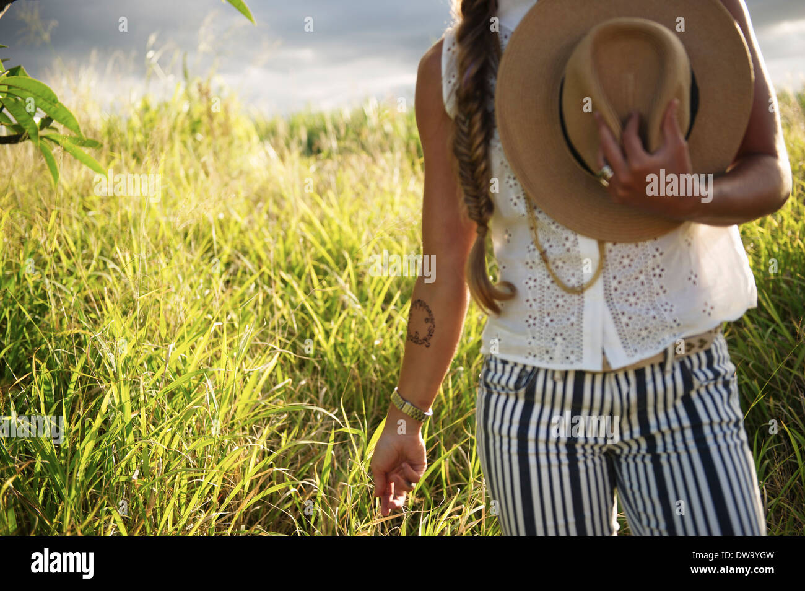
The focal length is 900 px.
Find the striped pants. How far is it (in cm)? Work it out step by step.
Location: (618, 449)
Endpoints: (478, 440), (751, 456)
Span in pixels = sqrt((751 - 478)**2 + (456 - 440)**2) = 273 px
Real span ~ 36.0 cm
Depth = focal length * real span / span in pixels = 900 * 36.0 / 273 = 118.7 cm
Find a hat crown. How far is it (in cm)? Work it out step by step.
Location: (624, 83)
Endpoints: (568, 141), (674, 33)
Span in pixels = sqrt((674 - 568)**2 + (141 - 33)**2) = 151 px
Real span ~ 19.5 cm
Depth = focal length * real span / span in pixels = 900 * 19.5 / 151 = 116.2 cm
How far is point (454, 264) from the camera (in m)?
1.373
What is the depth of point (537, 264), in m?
1.247
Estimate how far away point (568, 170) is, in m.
1.246
